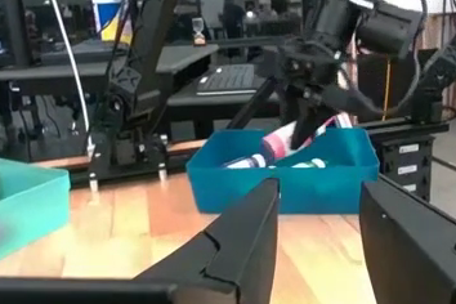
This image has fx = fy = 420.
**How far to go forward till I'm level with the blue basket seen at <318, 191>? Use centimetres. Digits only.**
38.9

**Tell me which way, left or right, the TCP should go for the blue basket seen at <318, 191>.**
right

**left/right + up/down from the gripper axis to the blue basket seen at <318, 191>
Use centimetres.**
right 4.1, then down 21.2

